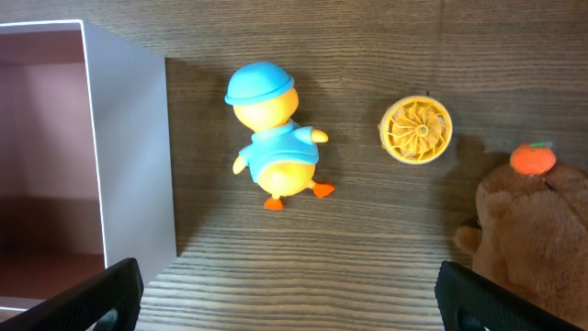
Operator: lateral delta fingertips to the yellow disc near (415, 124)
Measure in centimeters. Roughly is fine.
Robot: right: 9
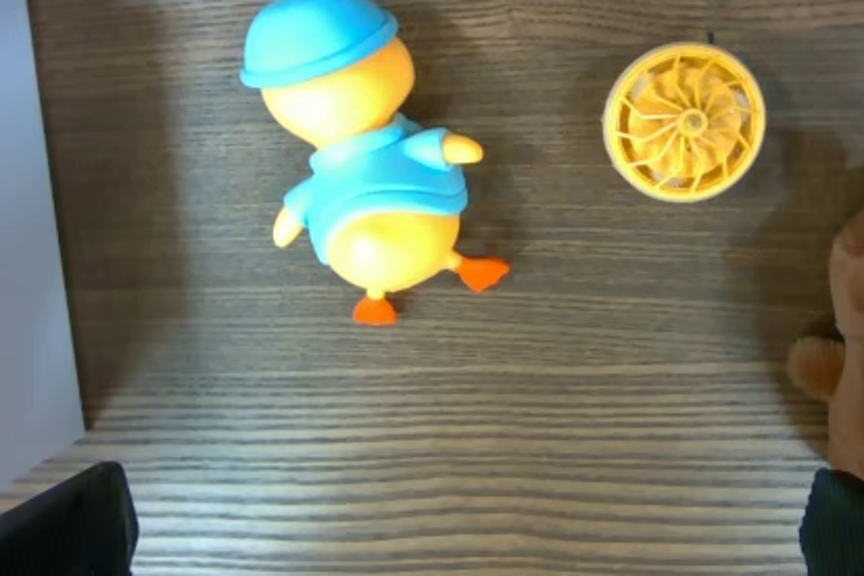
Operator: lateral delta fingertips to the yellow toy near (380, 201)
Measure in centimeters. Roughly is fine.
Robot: left: 3
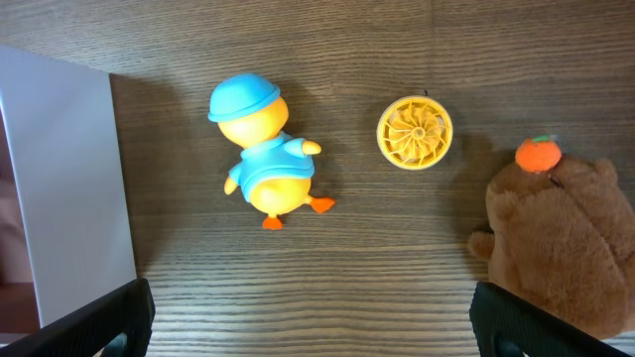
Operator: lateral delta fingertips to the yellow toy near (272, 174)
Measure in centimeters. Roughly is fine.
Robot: left: 3
